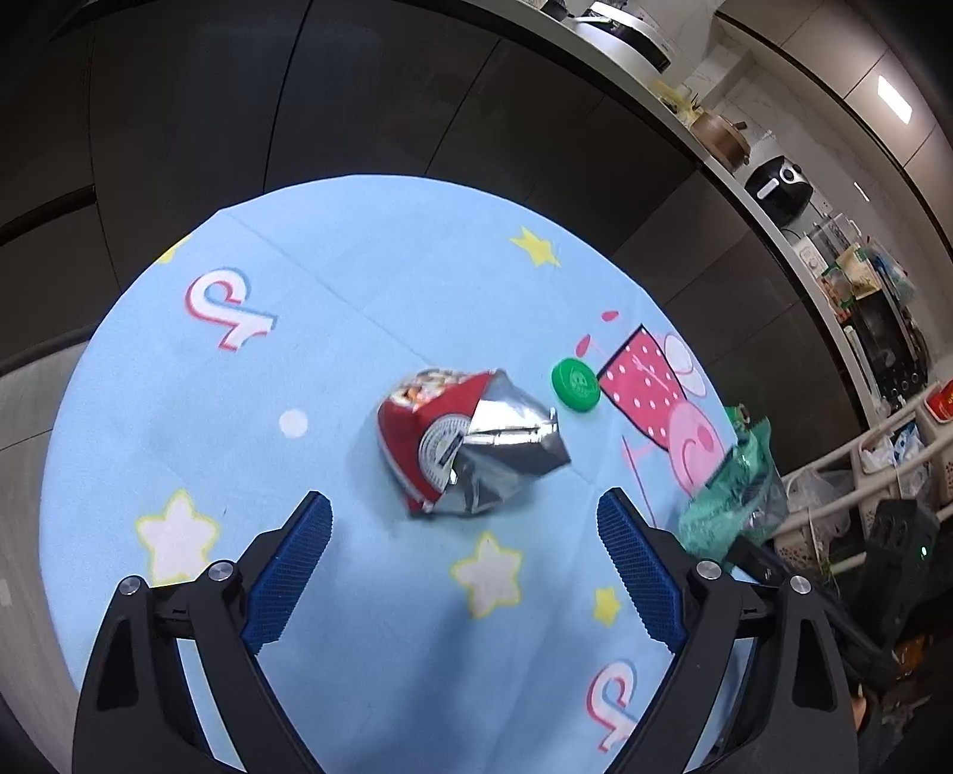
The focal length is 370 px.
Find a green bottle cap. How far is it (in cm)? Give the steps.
Pixel: (573, 380)
Endpoints: (556, 365), (596, 404)
Size in the image = √((596 - 556)² + (404 - 365)²) = 56 px
Physical size ≈ 3.7 cm
Depth = focal length × physical size / size in the image = 370 × 3.7 / 56 = 24.4 cm
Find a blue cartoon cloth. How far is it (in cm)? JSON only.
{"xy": [491, 643], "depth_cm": 14.0}
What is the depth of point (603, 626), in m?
0.166
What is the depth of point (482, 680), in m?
0.129
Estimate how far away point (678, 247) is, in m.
1.180
